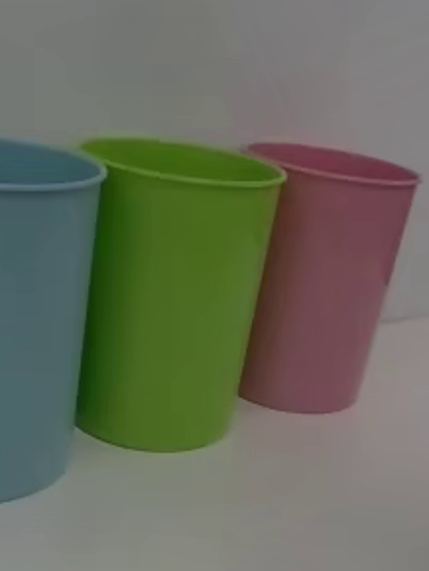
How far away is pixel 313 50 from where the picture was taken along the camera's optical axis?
0.776 m

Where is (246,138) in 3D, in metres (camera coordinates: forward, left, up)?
(0.761, -0.030, 0.137)

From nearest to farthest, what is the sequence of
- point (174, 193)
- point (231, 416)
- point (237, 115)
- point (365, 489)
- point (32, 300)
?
point (32, 300) < point (174, 193) < point (365, 489) < point (231, 416) < point (237, 115)

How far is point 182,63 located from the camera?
689mm

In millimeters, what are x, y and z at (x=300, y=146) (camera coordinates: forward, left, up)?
(795, -84, 135)

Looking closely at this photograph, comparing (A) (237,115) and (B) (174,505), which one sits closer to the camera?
(B) (174,505)

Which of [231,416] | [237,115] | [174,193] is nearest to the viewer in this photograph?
[174,193]

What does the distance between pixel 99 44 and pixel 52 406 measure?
294mm

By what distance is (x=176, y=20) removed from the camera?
67.2 centimetres

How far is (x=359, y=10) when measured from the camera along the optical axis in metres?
0.795

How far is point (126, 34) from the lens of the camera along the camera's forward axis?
64.8cm

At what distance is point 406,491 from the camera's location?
0.616 m

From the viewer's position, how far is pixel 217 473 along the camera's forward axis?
0.602 metres

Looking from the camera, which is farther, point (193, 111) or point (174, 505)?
point (193, 111)

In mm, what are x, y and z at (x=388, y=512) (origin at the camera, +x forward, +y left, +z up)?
(578, -133, -174)

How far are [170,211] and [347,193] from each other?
0.577 ft

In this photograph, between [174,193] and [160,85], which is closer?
[174,193]

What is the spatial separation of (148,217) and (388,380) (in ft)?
1.315

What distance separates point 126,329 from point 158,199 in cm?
10.3

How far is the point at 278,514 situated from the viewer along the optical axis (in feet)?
1.819

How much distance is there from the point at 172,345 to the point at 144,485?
0.108m

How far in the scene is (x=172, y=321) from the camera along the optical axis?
0.584 m

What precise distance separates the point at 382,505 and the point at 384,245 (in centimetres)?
23.1
